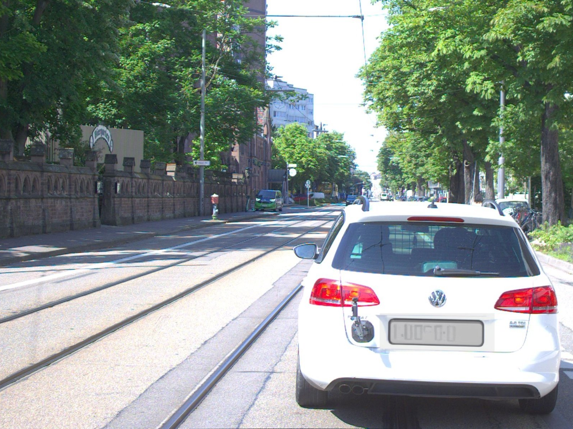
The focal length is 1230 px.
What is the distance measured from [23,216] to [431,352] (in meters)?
30.3

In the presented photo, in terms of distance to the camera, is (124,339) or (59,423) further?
(124,339)

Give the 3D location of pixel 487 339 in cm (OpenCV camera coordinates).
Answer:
(116, 72, 710)

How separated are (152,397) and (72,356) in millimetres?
2610

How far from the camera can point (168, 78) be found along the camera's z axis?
65542 millimetres

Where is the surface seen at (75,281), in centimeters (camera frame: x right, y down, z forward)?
(-349, 111, 2030)

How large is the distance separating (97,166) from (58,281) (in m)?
27.0

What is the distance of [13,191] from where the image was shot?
3604 cm

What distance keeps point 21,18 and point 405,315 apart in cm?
4097

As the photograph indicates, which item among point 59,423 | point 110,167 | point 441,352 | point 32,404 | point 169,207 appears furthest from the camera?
point 169,207

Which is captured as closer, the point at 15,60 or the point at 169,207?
the point at 15,60

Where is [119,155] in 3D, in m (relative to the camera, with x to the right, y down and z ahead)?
(-6.87, -2.41, 50.39)

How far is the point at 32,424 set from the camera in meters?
8.02

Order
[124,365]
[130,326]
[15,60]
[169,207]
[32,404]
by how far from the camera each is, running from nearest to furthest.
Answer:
[32,404] < [124,365] < [130,326] < [15,60] < [169,207]

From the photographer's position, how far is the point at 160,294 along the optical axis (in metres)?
18.1

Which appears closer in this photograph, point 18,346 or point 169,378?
point 169,378

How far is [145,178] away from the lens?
177ft

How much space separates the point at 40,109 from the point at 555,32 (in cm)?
2432

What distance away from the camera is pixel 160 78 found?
221 feet

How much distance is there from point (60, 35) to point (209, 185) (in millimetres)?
29346

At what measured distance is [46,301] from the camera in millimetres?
16633

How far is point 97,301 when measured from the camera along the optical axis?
1669 centimetres

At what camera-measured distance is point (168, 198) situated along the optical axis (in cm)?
5939
